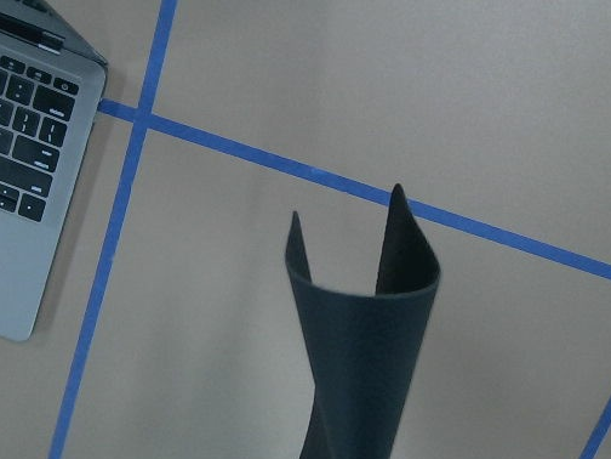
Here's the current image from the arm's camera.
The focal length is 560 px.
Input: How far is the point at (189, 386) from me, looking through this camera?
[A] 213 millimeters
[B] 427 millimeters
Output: B
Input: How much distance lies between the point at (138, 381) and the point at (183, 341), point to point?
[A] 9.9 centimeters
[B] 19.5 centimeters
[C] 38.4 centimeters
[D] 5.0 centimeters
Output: D
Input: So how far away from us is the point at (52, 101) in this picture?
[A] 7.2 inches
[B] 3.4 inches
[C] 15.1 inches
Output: C
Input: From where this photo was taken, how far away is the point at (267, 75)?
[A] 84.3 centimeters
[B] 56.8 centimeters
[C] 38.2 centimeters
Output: C
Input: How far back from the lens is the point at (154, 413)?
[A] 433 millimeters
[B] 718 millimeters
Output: A
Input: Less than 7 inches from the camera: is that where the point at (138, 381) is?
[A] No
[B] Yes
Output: A
